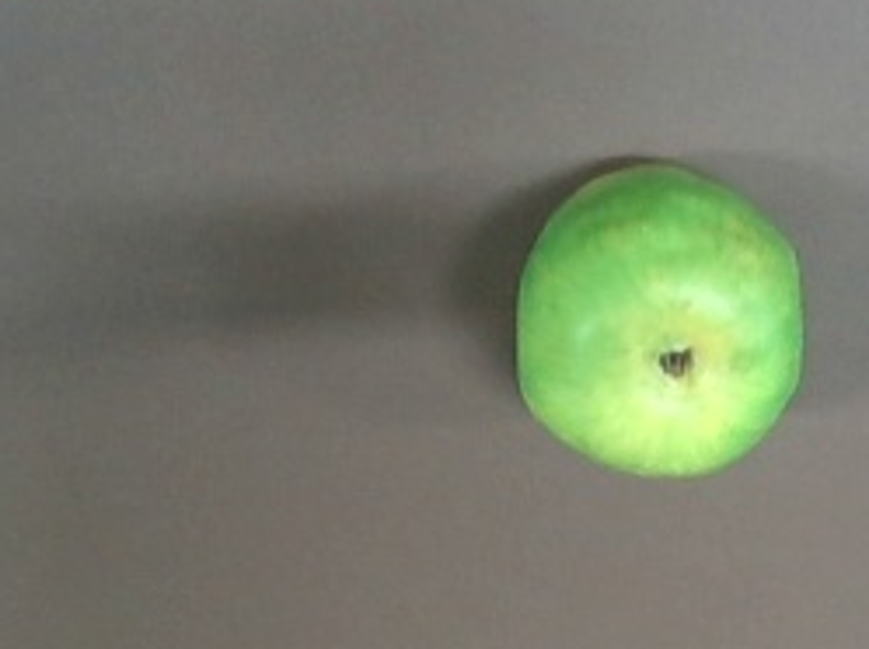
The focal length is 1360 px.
1. the apple broader than 0.1m
Yes or no?
No
